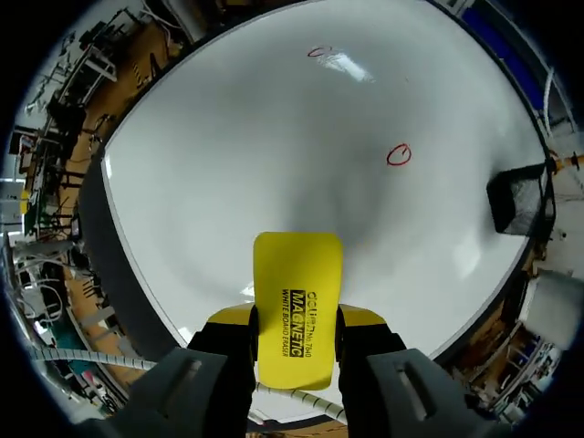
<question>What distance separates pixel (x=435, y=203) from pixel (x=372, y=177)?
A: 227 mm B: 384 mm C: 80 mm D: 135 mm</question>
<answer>C: 80 mm</answer>
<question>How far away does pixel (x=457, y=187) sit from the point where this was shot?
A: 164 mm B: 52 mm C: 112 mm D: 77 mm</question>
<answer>A: 164 mm</answer>
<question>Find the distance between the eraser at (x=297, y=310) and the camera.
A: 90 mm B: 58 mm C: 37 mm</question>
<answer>A: 90 mm</answer>
